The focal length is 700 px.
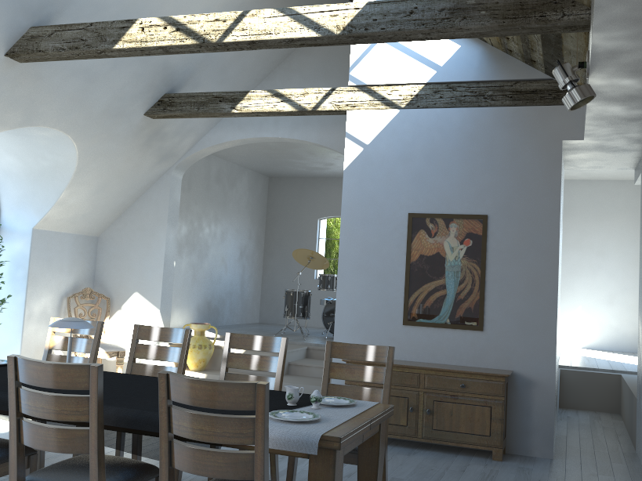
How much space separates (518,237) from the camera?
616 centimetres

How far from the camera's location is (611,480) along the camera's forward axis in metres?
5.33

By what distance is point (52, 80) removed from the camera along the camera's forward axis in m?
6.35

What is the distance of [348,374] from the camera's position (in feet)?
15.0

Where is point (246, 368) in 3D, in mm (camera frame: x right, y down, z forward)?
(-509, 877, 4812)

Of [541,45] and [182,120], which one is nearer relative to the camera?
[541,45]

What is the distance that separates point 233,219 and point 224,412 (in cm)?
956

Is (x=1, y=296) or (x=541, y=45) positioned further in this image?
(x=1, y=296)

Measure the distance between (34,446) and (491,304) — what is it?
4.22m

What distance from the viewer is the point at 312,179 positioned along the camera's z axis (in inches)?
544

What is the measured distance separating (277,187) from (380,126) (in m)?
7.54

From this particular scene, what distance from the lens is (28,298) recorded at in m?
8.11

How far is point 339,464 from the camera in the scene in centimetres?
307

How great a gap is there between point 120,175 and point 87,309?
1918 mm

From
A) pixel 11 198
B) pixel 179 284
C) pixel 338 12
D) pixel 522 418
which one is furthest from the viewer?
pixel 179 284

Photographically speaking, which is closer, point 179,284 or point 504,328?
point 504,328

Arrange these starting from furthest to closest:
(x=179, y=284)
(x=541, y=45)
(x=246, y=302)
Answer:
(x=246, y=302) > (x=179, y=284) > (x=541, y=45)

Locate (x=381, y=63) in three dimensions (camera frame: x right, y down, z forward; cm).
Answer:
(59, -174, 673)

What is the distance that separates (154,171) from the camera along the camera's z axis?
8.75 m

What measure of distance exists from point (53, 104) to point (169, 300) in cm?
320

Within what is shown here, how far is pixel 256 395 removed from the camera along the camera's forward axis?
263cm

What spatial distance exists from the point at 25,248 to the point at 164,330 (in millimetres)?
3824

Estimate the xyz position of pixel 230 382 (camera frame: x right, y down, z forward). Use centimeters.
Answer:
(-34, 53, 264)
